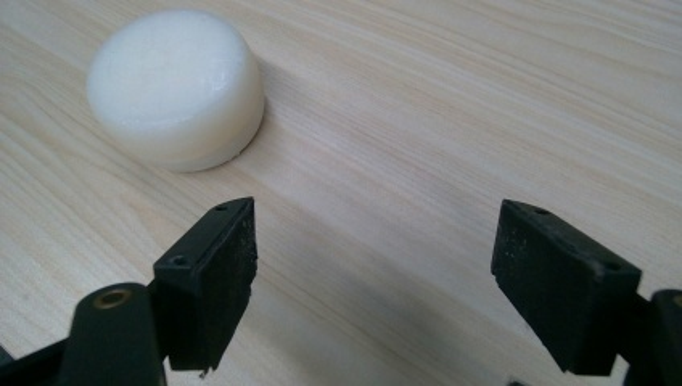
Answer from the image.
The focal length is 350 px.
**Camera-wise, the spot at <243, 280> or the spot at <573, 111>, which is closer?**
the spot at <243, 280>

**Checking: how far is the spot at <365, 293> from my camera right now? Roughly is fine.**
5 inches

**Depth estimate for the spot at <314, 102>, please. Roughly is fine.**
7 inches

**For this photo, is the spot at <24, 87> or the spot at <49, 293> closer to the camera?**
the spot at <49, 293>

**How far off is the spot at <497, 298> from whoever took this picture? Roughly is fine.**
5 inches

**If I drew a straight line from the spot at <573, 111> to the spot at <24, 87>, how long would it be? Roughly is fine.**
11 inches

